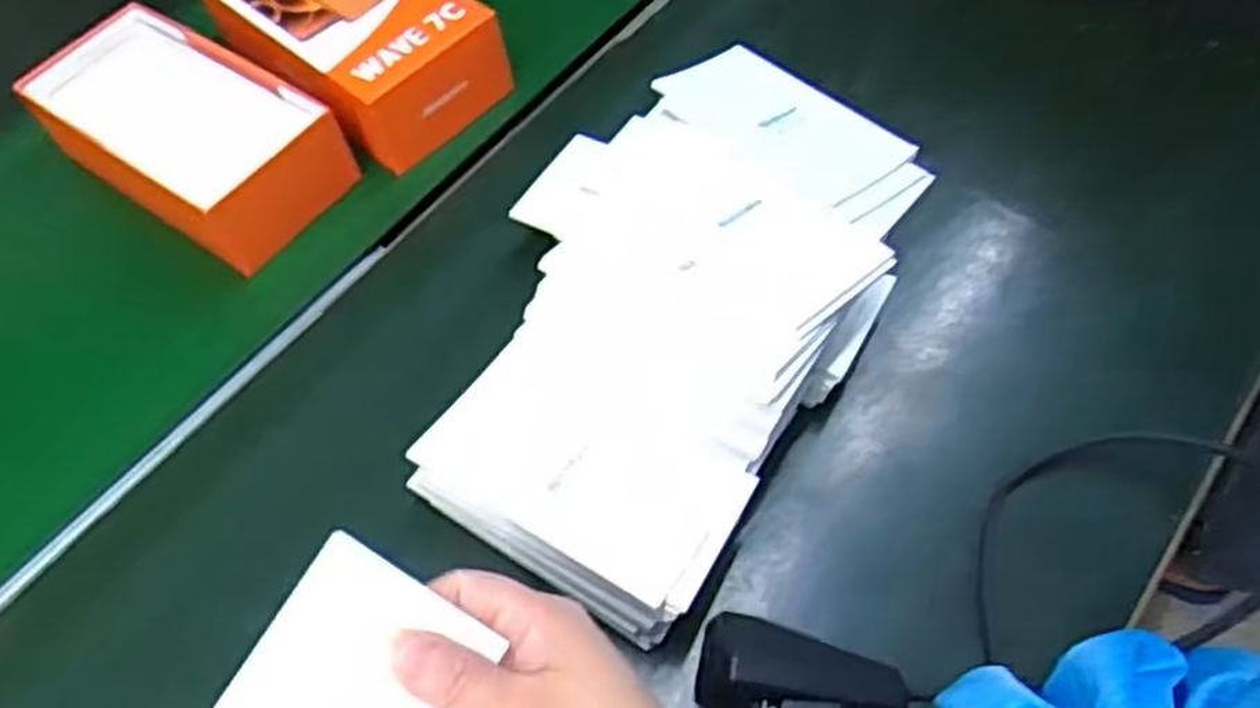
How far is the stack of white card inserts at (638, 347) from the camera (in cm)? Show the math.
Edges: (815, 86), (503, 556)
Actual span ≈ 25.7 cm
Span in pixels = √((815 − 503)² + (556 − 86)²) = 564 px
Focal length ≈ 970 px
Distance from the camera = focal length × actual span / span in pixels = 970 × 25.7 / 564 = 44.2 cm
